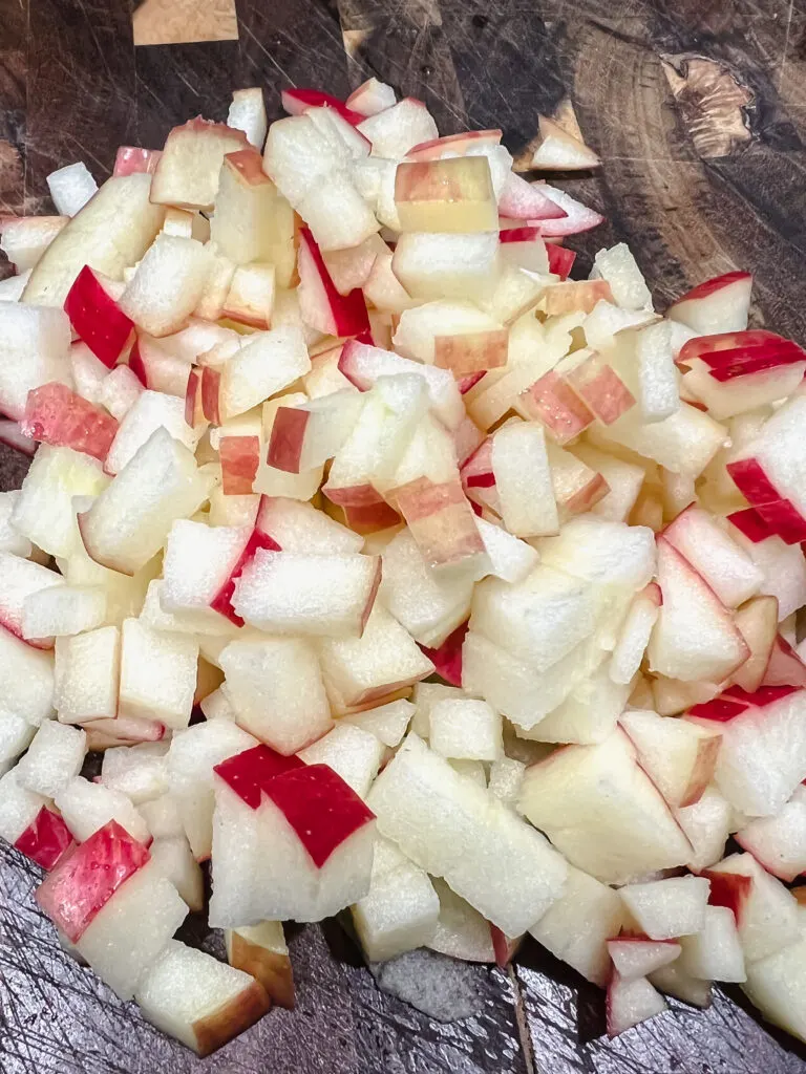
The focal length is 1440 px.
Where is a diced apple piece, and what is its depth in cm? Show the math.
Position in the image: (602, 812)
Edges: (534, 765), (680, 863)
Size in pixels = sqrt((680 - 534)**2 + (863 - 765)**2) = 176 px
True size ~ 2.0 cm
Distance from the camera = focal length * true size / size in pixels = 1440 * 2.0 / 176 = 16.4 cm
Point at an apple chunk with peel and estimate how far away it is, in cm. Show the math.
Position in the image: (466, 838)
Edges: (385, 769), (546, 908)
Size in pixels = sqrt((546 - 385)**2 + (908 - 769)**2) = 213 px
True size ~ 2.4 cm
Distance from the camera = focal length * true size / size in pixels = 1440 * 2.4 / 213 = 16.2 cm
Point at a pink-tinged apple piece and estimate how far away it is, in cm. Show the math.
Position in the image: (89, 879)
Edges: (51, 921), (129, 835)
Size in pixels = sqrt((129 - 51)**2 + (921 - 835)**2) = 116 px
True size ~ 1.3 cm
Distance from the camera = focal length * true size / size in pixels = 1440 * 1.3 / 116 = 16.1 cm
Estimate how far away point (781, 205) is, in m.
0.21
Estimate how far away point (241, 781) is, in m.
0.16
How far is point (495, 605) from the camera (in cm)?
16.3
